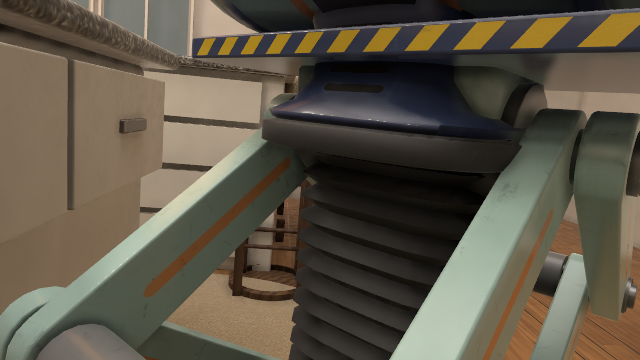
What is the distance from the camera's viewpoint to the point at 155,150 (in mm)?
1191

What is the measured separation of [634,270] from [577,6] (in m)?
3.16

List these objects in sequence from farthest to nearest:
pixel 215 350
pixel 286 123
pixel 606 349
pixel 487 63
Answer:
pixel 606 349, pixel 215 350, pixel 286 123, pixel 487 63

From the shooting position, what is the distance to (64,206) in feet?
2.30

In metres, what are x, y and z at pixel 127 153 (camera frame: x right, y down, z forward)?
(-0.430, -0.059, 0.973)

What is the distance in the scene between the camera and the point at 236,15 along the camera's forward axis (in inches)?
12.05

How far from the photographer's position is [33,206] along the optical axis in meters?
0.61

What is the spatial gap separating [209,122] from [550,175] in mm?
1875

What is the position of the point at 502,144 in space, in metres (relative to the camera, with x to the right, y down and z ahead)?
(0.089, -0.017, 0.214)

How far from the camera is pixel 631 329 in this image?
72.53 inches

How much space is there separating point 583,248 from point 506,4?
0.564ft

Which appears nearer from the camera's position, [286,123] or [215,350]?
[286,123]

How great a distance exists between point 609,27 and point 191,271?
0.826 ft

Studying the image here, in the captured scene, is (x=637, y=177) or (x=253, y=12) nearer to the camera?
(x=637, y=177)

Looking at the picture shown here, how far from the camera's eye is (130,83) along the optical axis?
95.8 centimetres

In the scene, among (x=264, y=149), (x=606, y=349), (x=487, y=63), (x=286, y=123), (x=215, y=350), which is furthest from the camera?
(x=606, y=349)

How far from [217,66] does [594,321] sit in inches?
77.55

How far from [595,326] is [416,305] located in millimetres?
2005

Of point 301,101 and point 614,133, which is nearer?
point 614,133

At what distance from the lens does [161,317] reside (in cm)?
27.0

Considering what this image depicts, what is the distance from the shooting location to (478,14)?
0.735 feet

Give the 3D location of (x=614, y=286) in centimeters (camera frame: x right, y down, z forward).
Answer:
(21.6, 7.8, 31.9)

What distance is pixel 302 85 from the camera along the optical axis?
0.30 m
